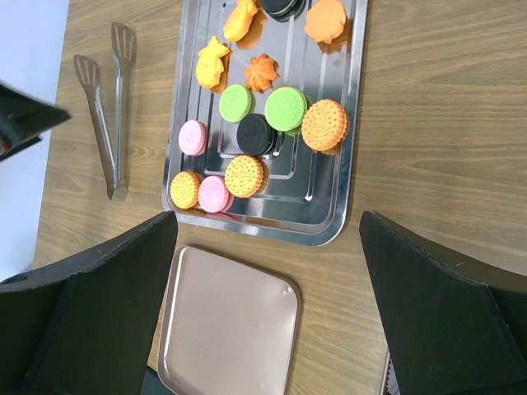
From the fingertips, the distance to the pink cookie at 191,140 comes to 11.6 in.
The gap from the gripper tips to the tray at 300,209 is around 7.2 in.
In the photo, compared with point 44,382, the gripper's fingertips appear higher.
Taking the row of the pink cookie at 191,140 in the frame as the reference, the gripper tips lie below it.
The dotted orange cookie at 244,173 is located 8.5 in from the end effector's fingertips.
